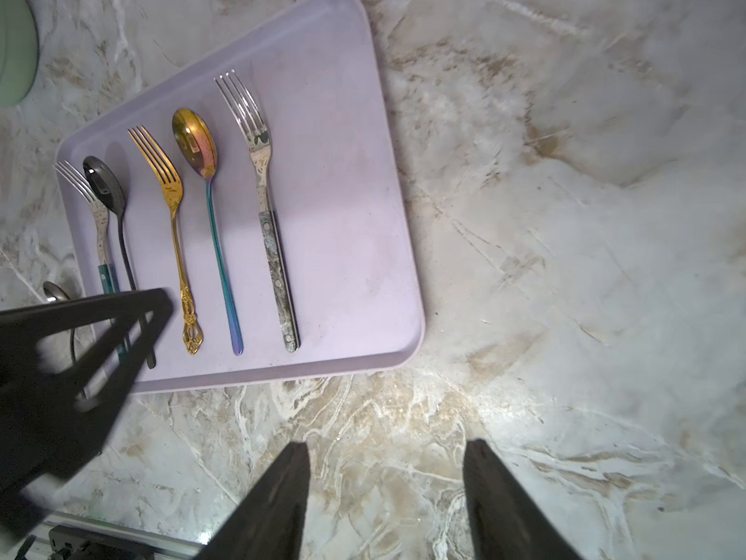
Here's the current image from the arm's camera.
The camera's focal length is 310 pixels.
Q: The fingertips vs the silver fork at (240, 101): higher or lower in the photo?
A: In the photo, the fingertips appear lower than the silver fork at (240, 101).
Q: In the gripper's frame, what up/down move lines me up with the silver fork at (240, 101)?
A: The TCP, moving up or down in the gripper's frame to center on the silver fork at (240, 101), needs to go 9.4 centimeters up.
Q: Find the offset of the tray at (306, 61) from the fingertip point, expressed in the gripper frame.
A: Travel 6.8 centimeters to the left, 12.0 centimeters up and 23.2 centimeters forward.
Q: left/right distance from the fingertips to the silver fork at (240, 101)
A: Approximately 13.1 centimeters to the left.
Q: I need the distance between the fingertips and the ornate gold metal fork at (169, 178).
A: Looks like 32.6 centimeters.
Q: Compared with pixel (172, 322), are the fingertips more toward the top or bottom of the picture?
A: The fingertips are closer to the bottom edge than pixel (172, 322).
